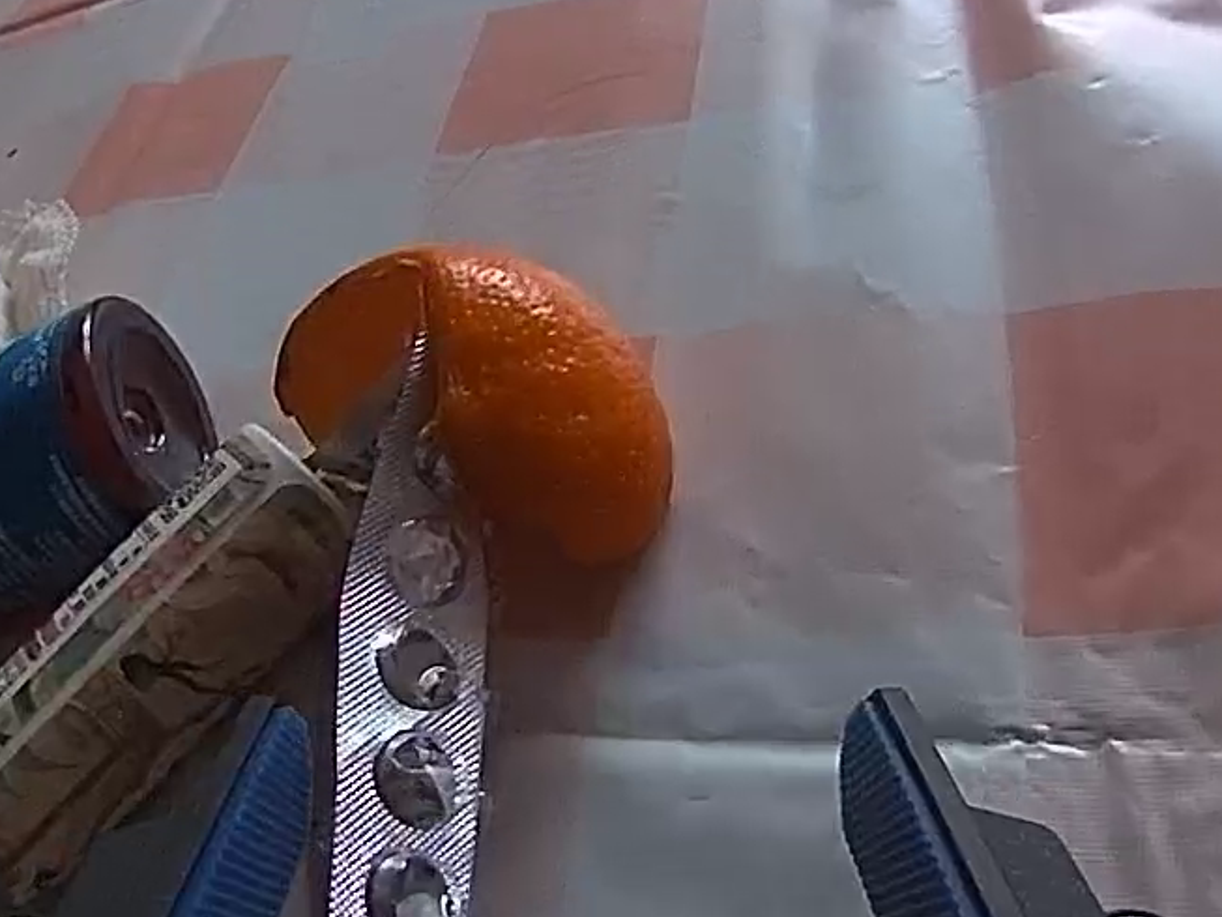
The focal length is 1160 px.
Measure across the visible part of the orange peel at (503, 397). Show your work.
Actual size ≈ 6.0 cm
Edges: (322, 290), (671, 497)
Size in pixels = sqrt((671 - 322)^2 + (497 - 290)^2) = 406 px
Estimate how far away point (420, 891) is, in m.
0.128
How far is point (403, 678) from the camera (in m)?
0.138
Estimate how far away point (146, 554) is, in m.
0.156
